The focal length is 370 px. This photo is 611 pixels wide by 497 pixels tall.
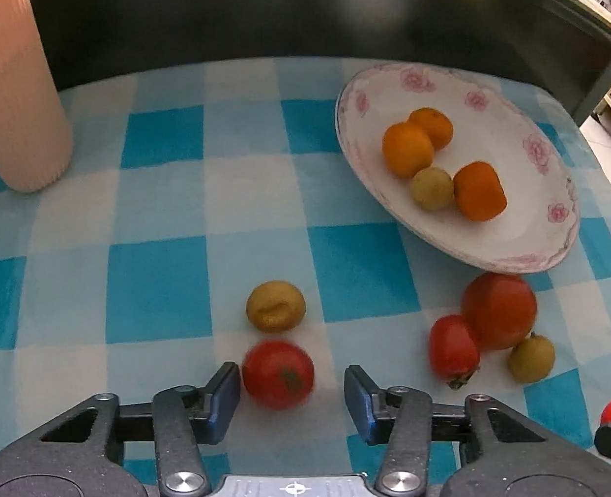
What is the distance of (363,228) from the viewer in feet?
0.704

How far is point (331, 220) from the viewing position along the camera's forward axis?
0.702ft

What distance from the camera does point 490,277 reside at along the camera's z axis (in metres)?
0.176

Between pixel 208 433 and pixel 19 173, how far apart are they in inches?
7.82

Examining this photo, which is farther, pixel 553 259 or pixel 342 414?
pixel 553 259

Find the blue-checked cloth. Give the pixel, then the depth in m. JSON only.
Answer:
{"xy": [159, 261], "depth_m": 0.186}

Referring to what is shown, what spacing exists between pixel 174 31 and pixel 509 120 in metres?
0.273

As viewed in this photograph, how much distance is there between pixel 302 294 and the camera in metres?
0.172

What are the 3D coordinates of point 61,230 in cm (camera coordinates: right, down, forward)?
(-14.6, -1.5, 18.5)

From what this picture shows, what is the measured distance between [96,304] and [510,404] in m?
0.235

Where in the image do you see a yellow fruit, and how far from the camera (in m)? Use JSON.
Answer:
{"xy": [532, 358], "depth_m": 0.166}

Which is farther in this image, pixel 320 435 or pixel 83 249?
pixel 83 249

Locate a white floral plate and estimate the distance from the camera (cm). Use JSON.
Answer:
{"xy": [542, 231], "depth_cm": 21.5}

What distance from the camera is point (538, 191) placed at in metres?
0.237

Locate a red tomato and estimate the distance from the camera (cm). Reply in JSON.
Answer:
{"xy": [279, 374], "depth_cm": 13.5}

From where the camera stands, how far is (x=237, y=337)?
172 mm

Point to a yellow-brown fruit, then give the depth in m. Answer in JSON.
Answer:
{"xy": [275, 306], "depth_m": 0.163}

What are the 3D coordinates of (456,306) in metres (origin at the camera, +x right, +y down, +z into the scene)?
(0.088, 0.032, 0.198)

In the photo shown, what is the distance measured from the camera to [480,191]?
19.9cm

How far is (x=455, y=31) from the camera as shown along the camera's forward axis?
10.56 inches

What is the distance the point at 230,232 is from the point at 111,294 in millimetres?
73

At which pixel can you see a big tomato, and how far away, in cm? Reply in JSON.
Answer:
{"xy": [500, 310], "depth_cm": 16.6}

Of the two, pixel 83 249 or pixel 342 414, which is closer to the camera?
pixel 342 414
